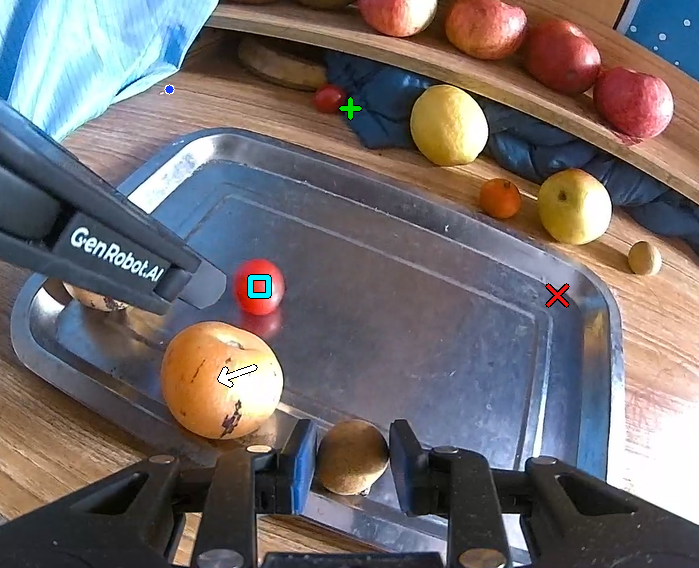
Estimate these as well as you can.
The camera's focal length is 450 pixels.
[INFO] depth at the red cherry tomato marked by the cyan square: 20.5cm
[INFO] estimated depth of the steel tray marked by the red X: 25.8cm
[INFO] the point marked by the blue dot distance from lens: 35.1cm
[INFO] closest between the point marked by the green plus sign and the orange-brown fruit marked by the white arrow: the orange-brown fruit marked by the white arrow
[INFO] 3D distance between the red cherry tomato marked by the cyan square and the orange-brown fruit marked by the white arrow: 7.0cm
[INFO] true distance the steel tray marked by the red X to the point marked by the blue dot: 35.4cm
